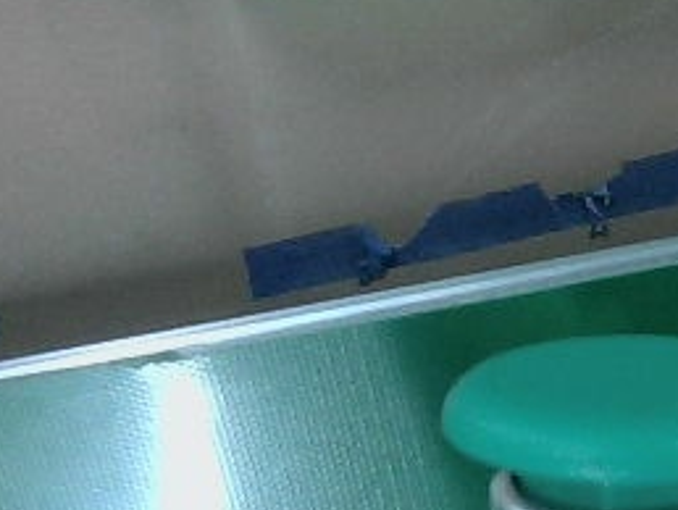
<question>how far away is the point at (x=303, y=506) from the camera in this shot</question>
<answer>Estimated at 17.7 cm.</answer>
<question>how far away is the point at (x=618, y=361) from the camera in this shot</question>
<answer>Estimated at 14.9 cm.</answer>
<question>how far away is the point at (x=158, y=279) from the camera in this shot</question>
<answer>Estimated at 24.7 cm.</answer>
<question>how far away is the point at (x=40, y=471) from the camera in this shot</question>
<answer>Estimated at 18.1 cm.</answer>
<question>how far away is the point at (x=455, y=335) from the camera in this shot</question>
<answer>Estimated at 17.2 cm.</answer>
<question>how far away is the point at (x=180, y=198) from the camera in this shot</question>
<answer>Estimated at 24.5 cm.</answer>
